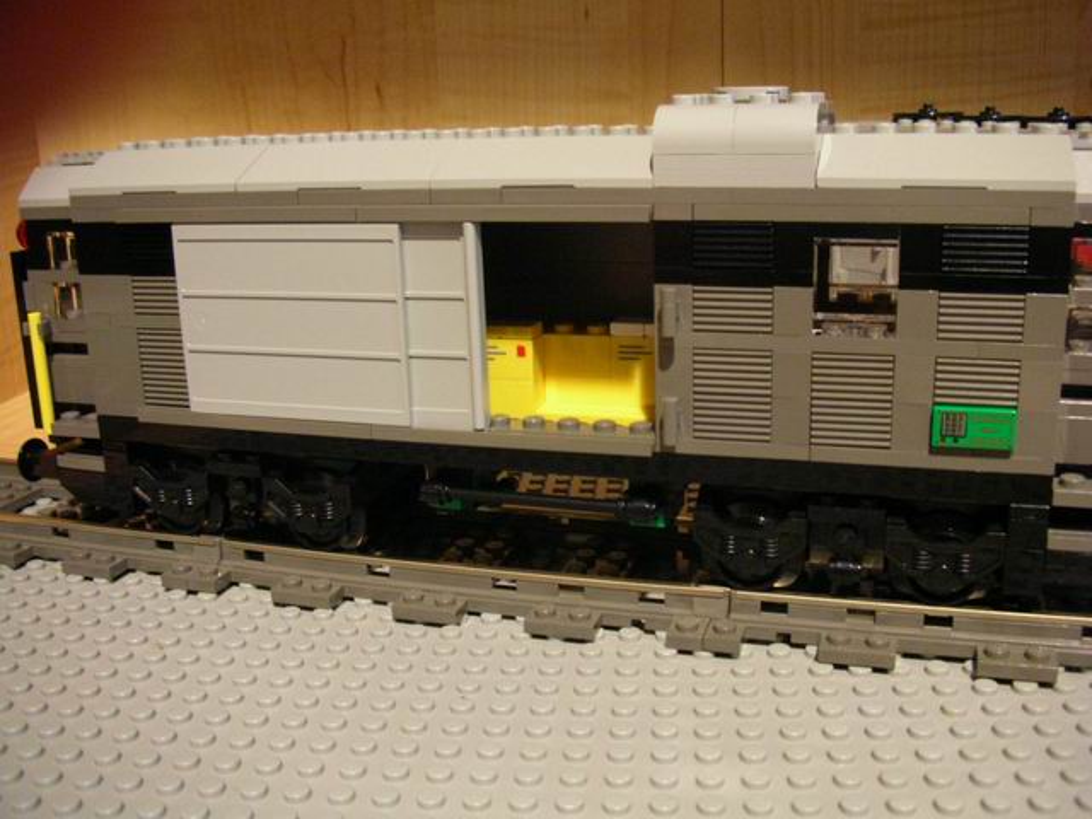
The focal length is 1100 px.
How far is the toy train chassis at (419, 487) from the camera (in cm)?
27.3
